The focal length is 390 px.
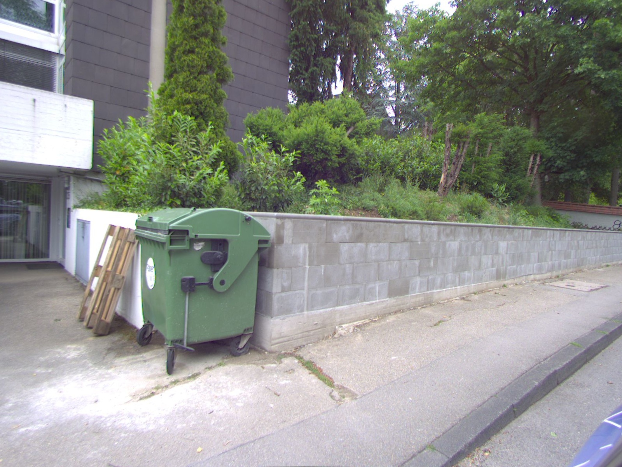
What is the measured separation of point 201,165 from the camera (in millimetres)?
5305

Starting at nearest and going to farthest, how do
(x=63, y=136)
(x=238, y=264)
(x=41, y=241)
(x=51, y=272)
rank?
(x=238, y=264) → (x=63, y=136) → (x=51, y=272) → (x=41, y=241)

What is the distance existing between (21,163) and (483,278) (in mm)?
8878

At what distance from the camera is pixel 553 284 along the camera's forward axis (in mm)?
8291

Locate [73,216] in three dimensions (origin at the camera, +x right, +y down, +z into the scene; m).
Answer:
(-4.86, -0.34, 7.83)

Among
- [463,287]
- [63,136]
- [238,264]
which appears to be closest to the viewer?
[238,264]

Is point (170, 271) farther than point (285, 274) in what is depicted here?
No

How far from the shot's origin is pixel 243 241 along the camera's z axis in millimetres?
3637

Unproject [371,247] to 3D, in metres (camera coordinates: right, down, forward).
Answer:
(0.79, 0.17, 5.05)

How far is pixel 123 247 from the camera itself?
4.41m

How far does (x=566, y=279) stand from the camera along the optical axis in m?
9.27

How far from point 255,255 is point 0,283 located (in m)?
5.71

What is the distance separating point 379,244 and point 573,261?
8.48 m

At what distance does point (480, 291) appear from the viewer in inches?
278

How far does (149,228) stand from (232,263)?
3.16 ft

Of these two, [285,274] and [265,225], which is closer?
[265,225]

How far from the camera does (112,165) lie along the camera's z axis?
6.71 metres

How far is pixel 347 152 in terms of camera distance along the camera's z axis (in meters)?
7.43

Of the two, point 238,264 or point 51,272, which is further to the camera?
point 51,272

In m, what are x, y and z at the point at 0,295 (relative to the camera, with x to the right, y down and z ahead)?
(-4.79, 0.93, 5.92)

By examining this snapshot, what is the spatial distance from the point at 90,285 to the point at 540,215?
1544 centimetres

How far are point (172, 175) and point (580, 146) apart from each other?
62.9 ft

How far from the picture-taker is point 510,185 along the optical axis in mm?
13986
